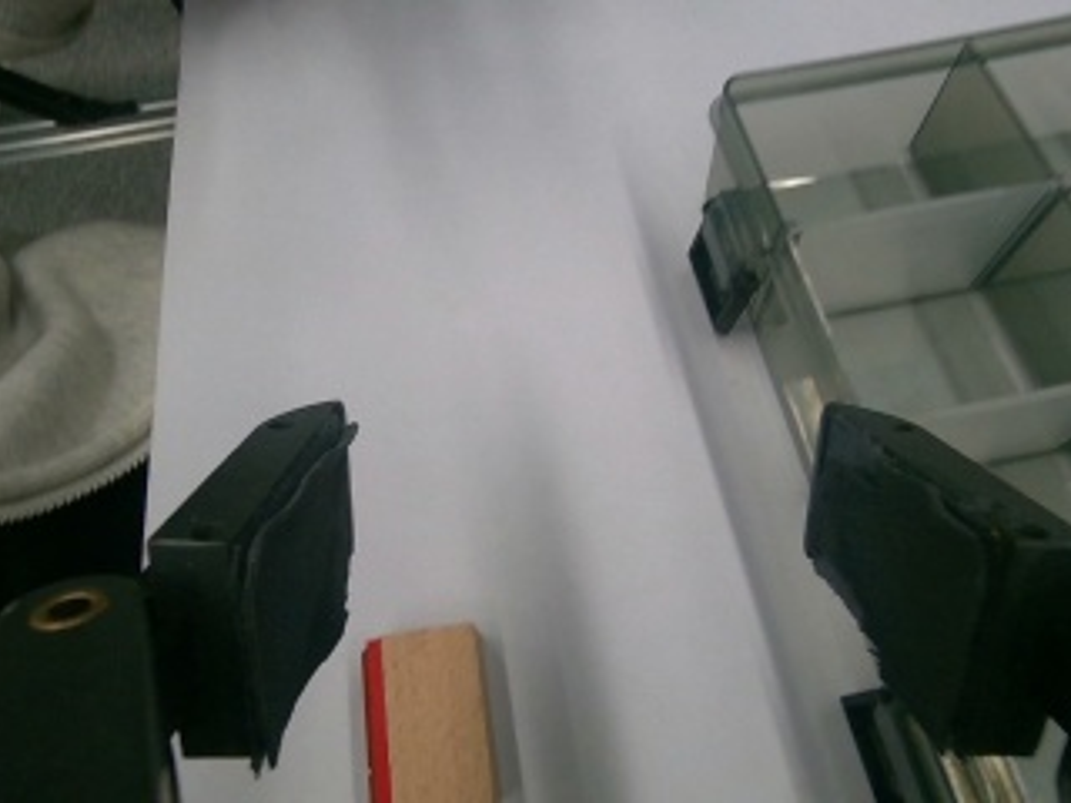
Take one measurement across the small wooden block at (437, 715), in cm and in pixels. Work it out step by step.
True span ~ 2.5 cm
Endpoints: (365, 720), (485, 713)
Span in pixels = sqrt((485 - 365)**2 + (720 - 713)**2) = 120 px
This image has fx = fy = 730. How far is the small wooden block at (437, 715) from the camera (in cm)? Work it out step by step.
Distance = focal length * true span / span in pixels = 730 * 2.5 / 120 = 15.2 cm
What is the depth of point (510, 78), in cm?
24.5
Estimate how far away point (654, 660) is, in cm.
16.3
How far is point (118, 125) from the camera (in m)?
1.172
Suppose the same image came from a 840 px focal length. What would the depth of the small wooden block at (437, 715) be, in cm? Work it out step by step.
Distance = focal length * true span / span in pixels = 840 * 2.5 / 120 = 17.5 cm
